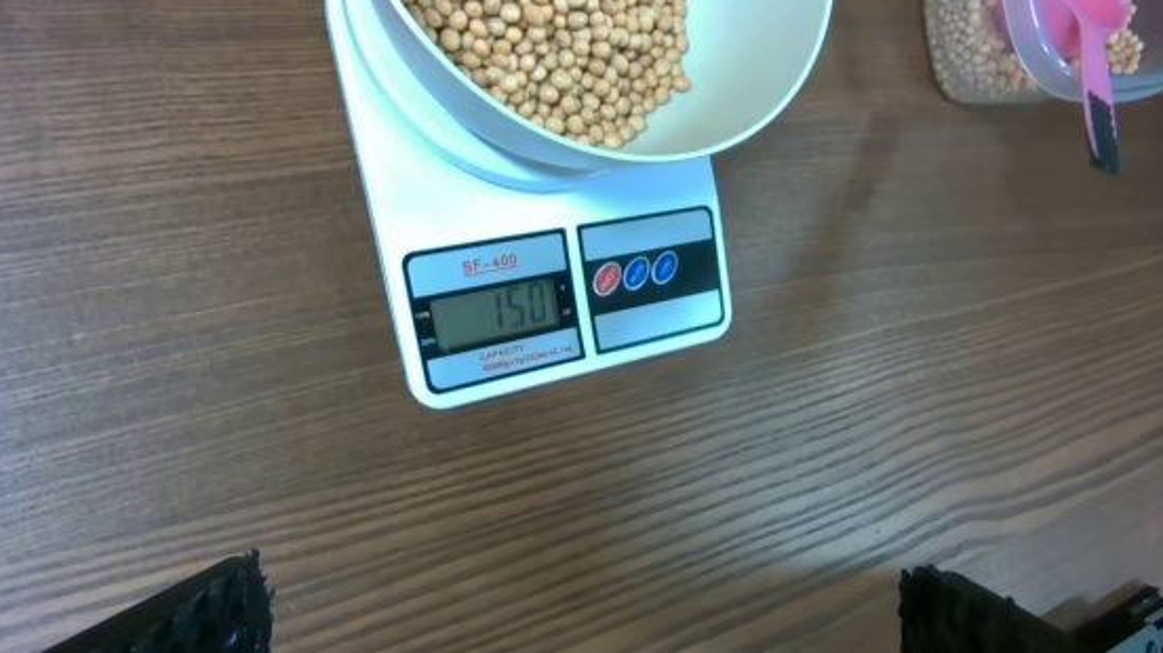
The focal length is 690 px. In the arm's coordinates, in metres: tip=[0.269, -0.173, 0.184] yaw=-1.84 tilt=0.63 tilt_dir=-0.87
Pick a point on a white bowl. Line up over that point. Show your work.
White bowl: at (757, 20)
Going straight down, the gripper lands at: (411, 463)
Error right in the image ≈ 0.114 m
Error up in the image ≈ 0.172 m
Image right, in the arm's axes = (cos(yaw), sin(yaw)) = (cos(-1.84), sin(-1.84)) = (-0.266, -0.964)
Image up, in the arm's axes = (-sin(yaw), cos(yaw)) = (0.964, -0.266)
Move = error right × image right + error up × image up = 0.114 × (-0.266, -0.964) + 0.172 × (0.964, -0.266) = (0.135, -0.156) m
Target = tip + move = (0.269, -0.173) + (0.135, -0.156) = (0.404, -0.329) m
Length of the move = √(0.135² + (-0.156)²) = 0.206 m
Lined up before the move (within 0.02 m)? 0.206 ≥ 0.02, so no
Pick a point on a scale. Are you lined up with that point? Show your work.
Scale: at (555, 264)
Going straight down, the gripper lands at: (411, 463)
Error right in the image ≈ 0.052 m
Error up in the image ≈ 0.082 m
Image right, in the arm's axes = (cos(yaw), sin(yaw)) = (cos(-1.84), sin(-1.84)) = (-0.266, -0.964)
Image up, in the arm's axes = (-sin(yaw), cos(yaw)) = (0.964, -0.266)
Move = error right × image right + error up × image up = 0.052 × (-0.266, -0.964) + 0.082 × (0.964, -0.266) = (0.065, -0.072) m
Target = tip + move = (0.269, -0.173) + (0.065, -0.072) = (0.334, -0.245) m
Length of the move = √(0.065² + (-0.072)²) = 0.097 m
Lined up (within 0.02 m)? 0.097 ≥ 0.02, so no
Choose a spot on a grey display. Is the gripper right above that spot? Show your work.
Grey display: at (504, 312)
Going straight down, the gripper lands at: (411, 463)
Error right in the image ≈ 0.032 m
Error up in the image ≈ 0.061 m
Image right, in the arm's axes = (cos(yaw), sin(yaw)) = (cos(-1.84), sin(-1.84)) = (-0.266, -0.964)
Image up, in the arm's axes = (-sin(yaw), cos(yaw)) = (0.964, -0.266)
Move = error right × image right + error up × image up = 0.032 × (-0.266, -0.964) + 0.061 × (0.964, -0.266) = (0.050, -0.047) m
Target = tip + move = (0.269, -0.173) + (0.050, -0.047) = (0.319, -0.220) m
Length of the move = √(0.050² + (-0.047)²) = 0.069 m
Lined up (within 0.02 m)? 0.069 ≥ 0.02, so no
